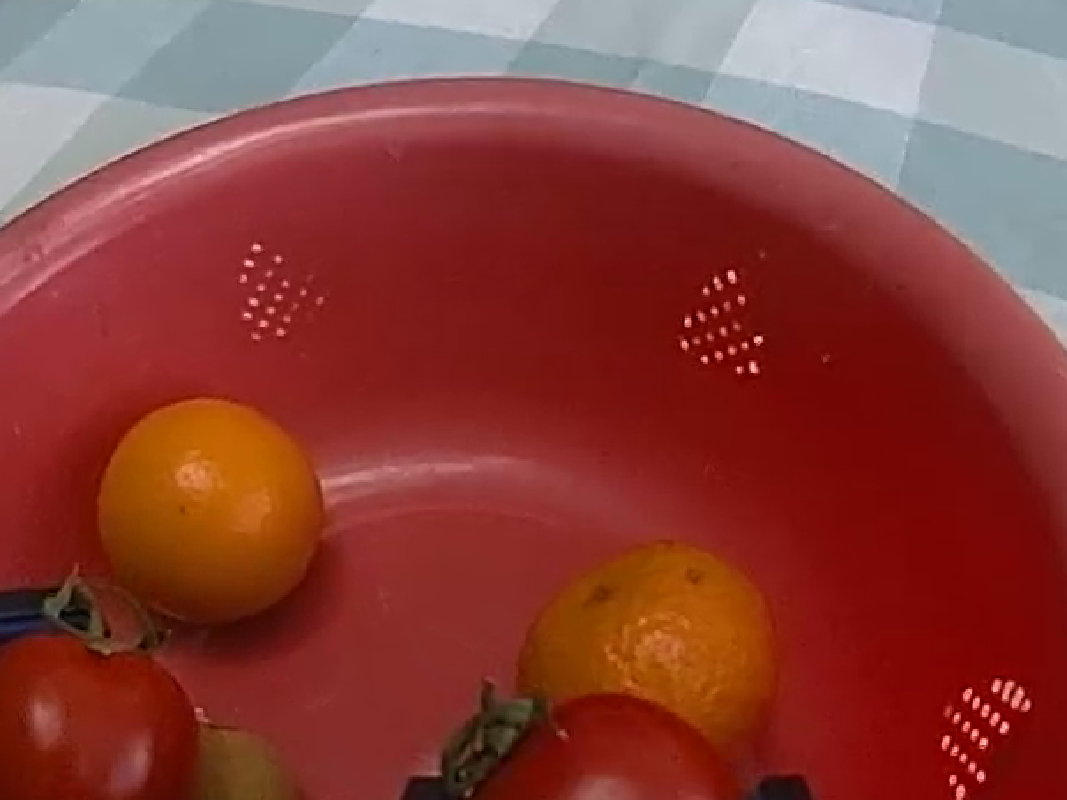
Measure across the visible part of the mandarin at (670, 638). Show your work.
Real span ≈ 3.2 cm
Opposite edges: (549, 601), (776, 671)
Apparent span = √((776 − 549)² + (671 − 601)²) = 238 px
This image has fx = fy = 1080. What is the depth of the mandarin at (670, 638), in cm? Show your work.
Distance = focal length × real span / apparent span = 1080 × 3.2 / 238 = 14.5 cm
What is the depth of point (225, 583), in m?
0.161
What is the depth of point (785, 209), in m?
0.159
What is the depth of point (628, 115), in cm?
16.7
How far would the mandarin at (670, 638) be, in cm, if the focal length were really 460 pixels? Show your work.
Distance = focal length × real span / apparent span = 460 × 3.2 / 238 = 6.2 cm
